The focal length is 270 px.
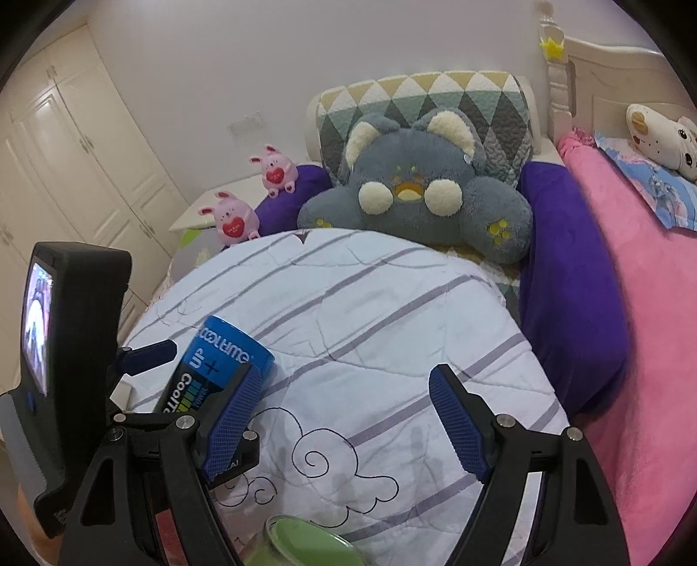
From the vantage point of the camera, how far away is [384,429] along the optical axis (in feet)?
0.510

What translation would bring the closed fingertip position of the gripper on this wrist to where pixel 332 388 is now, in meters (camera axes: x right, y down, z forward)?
(-0.009, 0.028, 0.056)

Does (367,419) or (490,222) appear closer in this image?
(367,419)

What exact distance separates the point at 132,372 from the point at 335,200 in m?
0.665

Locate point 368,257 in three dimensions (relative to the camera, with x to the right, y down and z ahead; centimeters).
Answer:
(2.4, -4.0, 25.8)

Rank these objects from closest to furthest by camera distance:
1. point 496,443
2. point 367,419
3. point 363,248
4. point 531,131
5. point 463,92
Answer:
point 496,443 → point 367,419 → point 363,248 → point 531,131 → point 463,92

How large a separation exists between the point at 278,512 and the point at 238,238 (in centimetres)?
60.7

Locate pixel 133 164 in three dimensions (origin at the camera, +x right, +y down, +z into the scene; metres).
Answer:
(-1.453, -0.925, 1.258)

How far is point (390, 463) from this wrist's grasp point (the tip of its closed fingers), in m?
0.070

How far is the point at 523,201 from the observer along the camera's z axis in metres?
0.459

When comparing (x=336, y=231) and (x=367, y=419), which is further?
(x=336, y=231)

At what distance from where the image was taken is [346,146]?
0.754 meters

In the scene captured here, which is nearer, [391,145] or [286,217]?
[391,145]

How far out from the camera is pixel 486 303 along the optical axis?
0.622 feet

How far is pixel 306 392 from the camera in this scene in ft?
0.622

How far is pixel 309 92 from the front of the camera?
0.826 meters

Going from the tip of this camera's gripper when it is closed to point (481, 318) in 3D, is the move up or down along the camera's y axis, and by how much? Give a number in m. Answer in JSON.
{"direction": "up", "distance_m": 0.022}

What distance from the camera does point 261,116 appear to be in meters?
0.980

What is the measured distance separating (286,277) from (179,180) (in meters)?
1.902

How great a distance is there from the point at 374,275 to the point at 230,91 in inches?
49.93

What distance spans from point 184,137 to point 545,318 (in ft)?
6.041

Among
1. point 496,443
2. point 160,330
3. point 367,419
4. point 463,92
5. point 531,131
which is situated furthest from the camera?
point 463,92

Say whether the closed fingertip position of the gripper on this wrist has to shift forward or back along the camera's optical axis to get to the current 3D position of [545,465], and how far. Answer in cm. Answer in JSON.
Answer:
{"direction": "back", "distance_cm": 7.4}

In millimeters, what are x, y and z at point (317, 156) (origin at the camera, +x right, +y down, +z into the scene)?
(-93, -497, 844)

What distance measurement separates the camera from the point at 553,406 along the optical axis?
12.5 cm

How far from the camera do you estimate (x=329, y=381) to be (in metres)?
0.189

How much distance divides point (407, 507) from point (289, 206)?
0.744 metres
